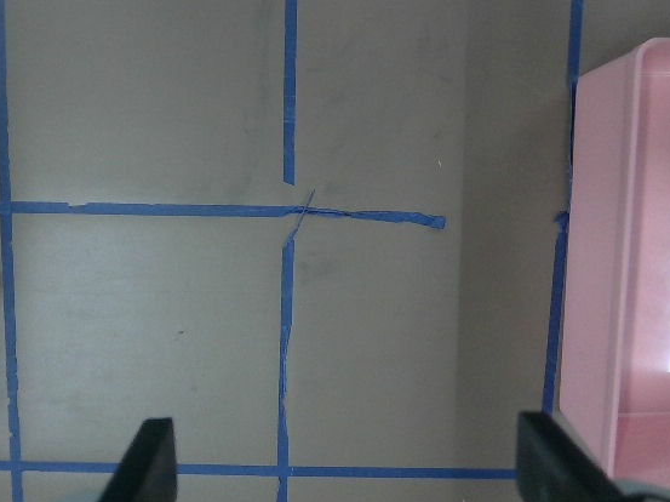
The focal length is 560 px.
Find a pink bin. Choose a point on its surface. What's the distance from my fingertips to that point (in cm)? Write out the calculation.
Where the fingertips would meet: pixel (342, 427), depth ≈ 16.0 cm
Pink bin: pixel (619, 234), depth ≈ 39.3 cm
Ahead = object depth - fingertip depth = 39.3 - 16.0 = 23.3 cm
Right of the fingertips ≈ 21.2 cm
Down from the fingertips ≈ -5.1 cm
Straight-line distance = √(ahead² + right² + down²) = √(23.3² + 21.2² + (-5.1)²) = 31.9 cm
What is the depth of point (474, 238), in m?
0.48
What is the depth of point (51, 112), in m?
0.47
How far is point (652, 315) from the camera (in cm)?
49.1
